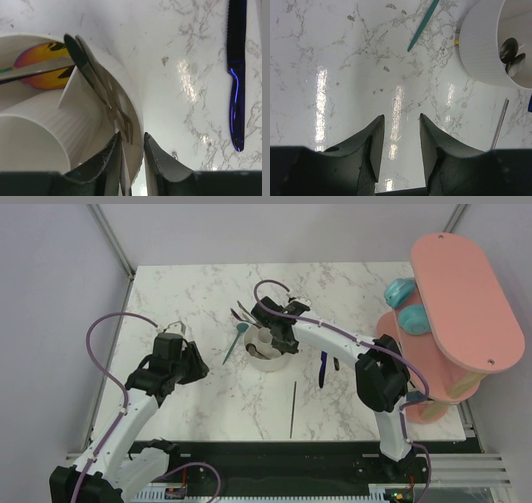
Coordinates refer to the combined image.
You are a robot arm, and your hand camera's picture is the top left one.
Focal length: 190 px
Q1. Say the depth of the blue knife near [236, 68].
a) 10.0 centimeters b) 20.3 centimeters
A1. b

Q2. Left/right offset of the blue knife near [236, 68] with respect to the end effector?
a) 11.4 centimeters right b) 11.4 centimeters left
A2. a

